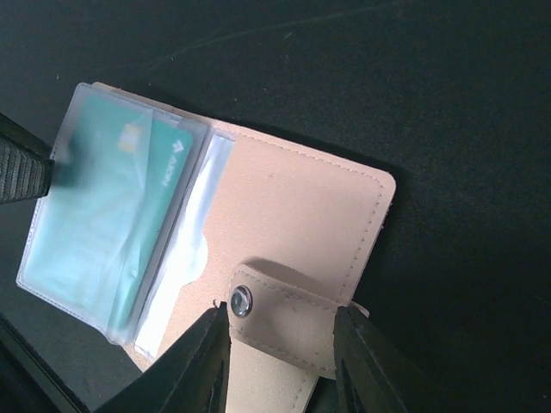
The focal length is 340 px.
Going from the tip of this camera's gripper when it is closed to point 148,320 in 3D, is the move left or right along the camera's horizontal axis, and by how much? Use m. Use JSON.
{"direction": "left", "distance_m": 0.051}

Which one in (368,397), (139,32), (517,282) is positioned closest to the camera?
(368,397)

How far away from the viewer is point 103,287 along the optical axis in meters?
0.138

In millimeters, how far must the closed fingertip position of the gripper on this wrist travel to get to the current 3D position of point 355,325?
24

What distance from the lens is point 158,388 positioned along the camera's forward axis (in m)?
0.055

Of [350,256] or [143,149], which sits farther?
[143,149]

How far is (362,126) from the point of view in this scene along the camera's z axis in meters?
0.112

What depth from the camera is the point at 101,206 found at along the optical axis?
0.456ft

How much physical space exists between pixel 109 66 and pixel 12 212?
0.106 metres

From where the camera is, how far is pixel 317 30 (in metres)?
0.124

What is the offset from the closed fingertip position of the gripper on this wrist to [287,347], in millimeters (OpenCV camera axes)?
(2, 9, 5)

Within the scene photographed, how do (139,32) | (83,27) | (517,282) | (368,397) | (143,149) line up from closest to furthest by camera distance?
1. (368,397)
2. (517,282)
3. (143,149)
4. (139,32)
5. (83,27)

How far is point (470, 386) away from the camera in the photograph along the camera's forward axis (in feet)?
0.296

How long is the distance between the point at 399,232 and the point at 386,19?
2.83 inches

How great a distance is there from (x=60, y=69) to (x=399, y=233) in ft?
0.680

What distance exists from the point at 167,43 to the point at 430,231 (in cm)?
14.1

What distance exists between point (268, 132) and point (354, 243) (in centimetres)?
5.5

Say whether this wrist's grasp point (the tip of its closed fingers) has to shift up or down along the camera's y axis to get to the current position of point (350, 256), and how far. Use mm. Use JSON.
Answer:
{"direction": "up", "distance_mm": 19}

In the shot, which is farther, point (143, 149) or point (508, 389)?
point (143, 149)

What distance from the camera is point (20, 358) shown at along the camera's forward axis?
182mm

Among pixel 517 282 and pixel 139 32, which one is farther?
pixel 139 32

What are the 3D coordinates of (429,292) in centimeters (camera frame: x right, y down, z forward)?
(4.6, 2.5, 9.7)

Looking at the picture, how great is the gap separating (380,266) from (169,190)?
0.081 meters

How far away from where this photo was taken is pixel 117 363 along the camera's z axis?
0.148 m

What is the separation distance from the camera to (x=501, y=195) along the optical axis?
92 millimetres

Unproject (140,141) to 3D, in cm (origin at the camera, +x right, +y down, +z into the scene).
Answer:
(-5.2, -2.6, 13.4)

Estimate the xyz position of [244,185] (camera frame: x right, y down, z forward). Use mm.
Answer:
(-10, -8, 117)
